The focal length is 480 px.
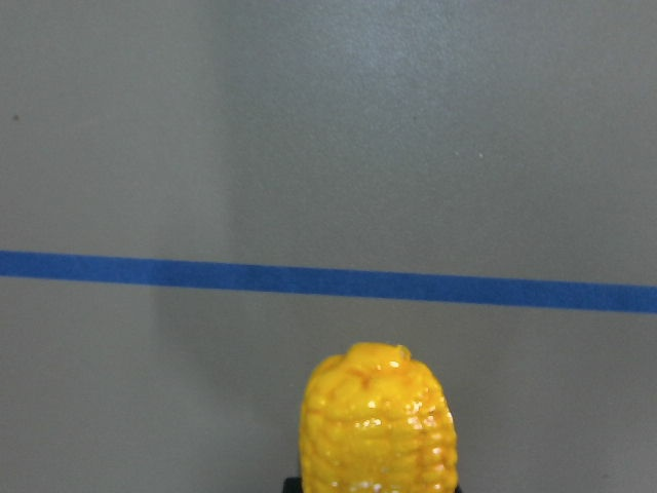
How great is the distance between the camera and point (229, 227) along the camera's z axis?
0.18 meters

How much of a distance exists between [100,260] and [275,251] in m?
0.07

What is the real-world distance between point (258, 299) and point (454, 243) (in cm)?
7.7

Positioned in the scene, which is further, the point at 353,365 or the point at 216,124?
the point at 216,124

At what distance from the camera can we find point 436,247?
0.18m

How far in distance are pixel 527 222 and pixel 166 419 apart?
156 mm

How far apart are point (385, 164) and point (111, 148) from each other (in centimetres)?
10.6

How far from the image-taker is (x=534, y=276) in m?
0.18

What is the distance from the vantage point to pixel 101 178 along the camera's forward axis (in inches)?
7.28

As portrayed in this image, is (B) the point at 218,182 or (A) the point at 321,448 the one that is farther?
(B) the point at 218,182

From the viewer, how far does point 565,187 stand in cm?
17.6

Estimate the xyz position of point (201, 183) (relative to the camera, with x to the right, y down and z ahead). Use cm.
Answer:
(-4.8, -2.4, 18.3)

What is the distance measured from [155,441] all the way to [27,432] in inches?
2.05

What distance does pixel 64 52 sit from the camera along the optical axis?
0.19 meters

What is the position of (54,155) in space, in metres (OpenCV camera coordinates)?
(-0.106, -0.035, 0.186)

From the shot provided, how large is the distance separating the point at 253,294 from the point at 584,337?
0.408 ft

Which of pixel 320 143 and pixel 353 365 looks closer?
pixel 353 365

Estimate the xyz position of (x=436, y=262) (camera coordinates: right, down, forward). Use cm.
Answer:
(4.1, 0.6, 17.8)

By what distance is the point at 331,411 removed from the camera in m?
0.13

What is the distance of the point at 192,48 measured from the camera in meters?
0.18

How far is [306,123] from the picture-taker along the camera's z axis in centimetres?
18.1
